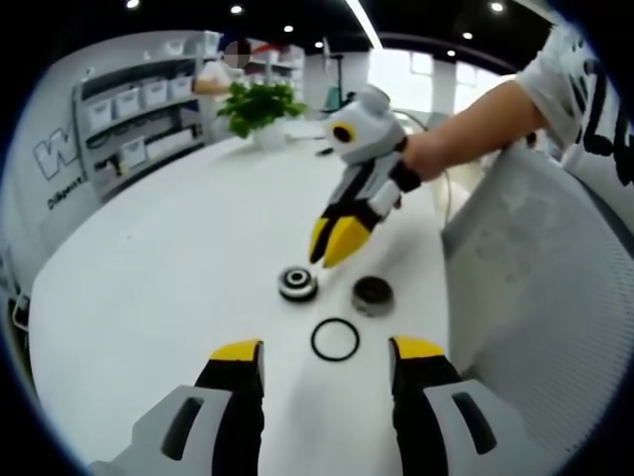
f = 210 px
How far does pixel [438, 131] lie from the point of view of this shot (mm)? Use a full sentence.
The z-distance from the camera to pixel [438, 131] is 214 millimeters.

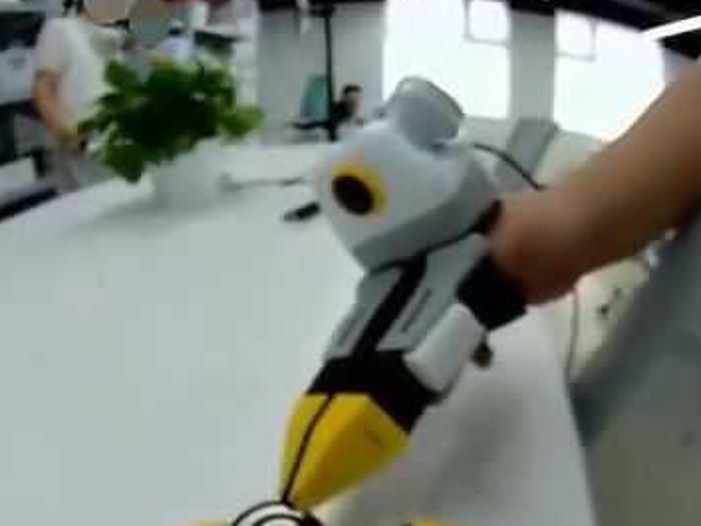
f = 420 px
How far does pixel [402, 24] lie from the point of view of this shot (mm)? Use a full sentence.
The z-distance from the camera to pixel [402, 24] is 4222 millimeters.

